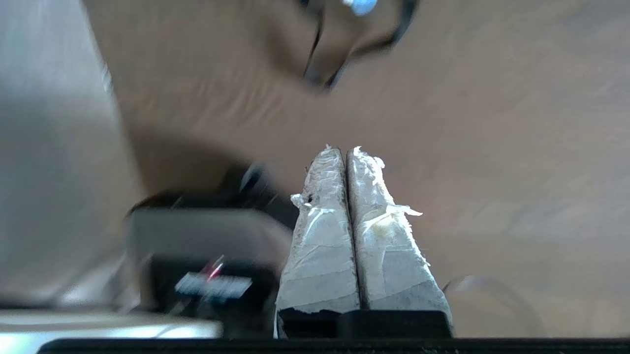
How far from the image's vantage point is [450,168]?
0.613 meters

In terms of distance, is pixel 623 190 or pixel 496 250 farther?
pixel 496 250

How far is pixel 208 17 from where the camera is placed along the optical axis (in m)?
0.620

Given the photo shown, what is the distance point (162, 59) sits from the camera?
683 millimetres

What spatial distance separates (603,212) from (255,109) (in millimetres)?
695

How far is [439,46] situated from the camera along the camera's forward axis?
53.4 cm

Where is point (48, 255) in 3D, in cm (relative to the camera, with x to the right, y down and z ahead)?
(-91.9, 26.7, 108.0)

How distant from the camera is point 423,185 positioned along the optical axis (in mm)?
641

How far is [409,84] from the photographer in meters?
0.570

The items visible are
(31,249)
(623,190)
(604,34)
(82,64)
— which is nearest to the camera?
(604,34)

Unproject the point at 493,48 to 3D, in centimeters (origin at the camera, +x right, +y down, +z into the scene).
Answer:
(29.3, -21.3, 51.3)

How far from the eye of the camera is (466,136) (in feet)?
1.904

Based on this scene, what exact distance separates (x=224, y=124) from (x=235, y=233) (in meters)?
0.315

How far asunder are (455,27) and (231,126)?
47.8 centimetres

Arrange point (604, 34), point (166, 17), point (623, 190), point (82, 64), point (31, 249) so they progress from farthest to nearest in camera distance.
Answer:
point (31, 249), point (82, 64), point (166, 17), point (623, 190), point (604, 34)

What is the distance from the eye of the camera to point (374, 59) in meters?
0.569

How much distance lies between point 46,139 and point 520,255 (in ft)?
3.982

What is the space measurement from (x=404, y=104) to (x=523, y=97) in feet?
0.646

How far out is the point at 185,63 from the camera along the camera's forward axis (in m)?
0.671

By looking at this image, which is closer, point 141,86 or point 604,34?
point 604,34

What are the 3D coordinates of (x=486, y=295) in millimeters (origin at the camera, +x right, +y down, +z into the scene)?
(392, 268, 717)

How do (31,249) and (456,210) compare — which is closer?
(456,210)

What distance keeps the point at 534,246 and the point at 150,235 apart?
0.731 meters
